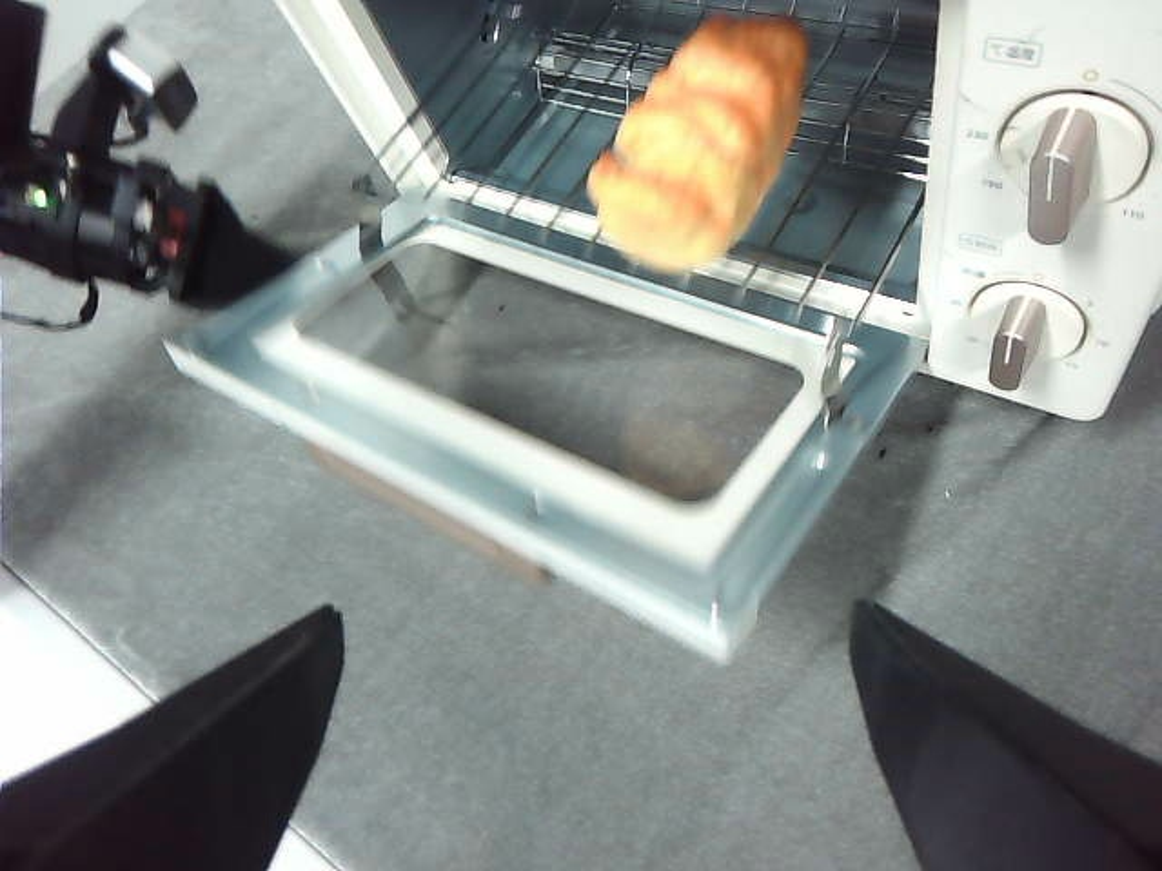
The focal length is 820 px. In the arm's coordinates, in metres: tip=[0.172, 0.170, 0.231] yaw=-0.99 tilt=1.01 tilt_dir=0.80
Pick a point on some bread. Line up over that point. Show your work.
Bread: pixel (683, 180)
Going straight down, the gripper lands at: (787, 844)
Error right in the image ≈ 0.006 m (as if seen from straight overhead; perspective puts the point's pixel left of the landing spot)
Error up in the image ≈ 0.196 m
Image right, in the arm's axes = (cos(yaw), sin(yaw)) = (cos(-0.99), sin(-0.99)) = (0.549, -0.836)
Image up, in the arm's axes = (-sin(yaw), cos(yaw)) = (0.836, 0.549)
Move = error right * image right + error up * image up = 0.006 * (0.549, -0.836) + 0.196 * (0.836, 0.549) = (0.167, 0.103) m
Goal = tip + move = (0.172, 0.170) + (0.167, 0.103) = (0.339, 0.273) m
Length of the move = sqrt(0.167^2 + 0.103^2) = 0.196 m
Already lined up (within 0.02 m)? 0.196 >= 0.02, so no
